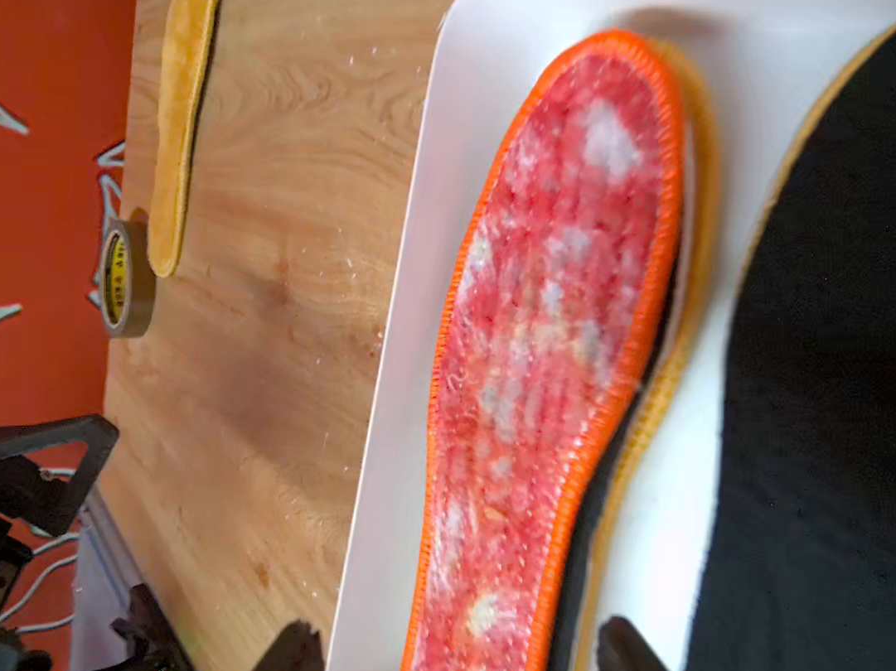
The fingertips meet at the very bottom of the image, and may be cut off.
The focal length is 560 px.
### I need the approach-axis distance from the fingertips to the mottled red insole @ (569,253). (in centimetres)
9.3 centimetres or so.

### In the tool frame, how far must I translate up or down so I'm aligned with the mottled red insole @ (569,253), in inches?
Move 1.4 inches up.

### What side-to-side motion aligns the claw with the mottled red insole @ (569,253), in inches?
It comes to 1.2 inches right.

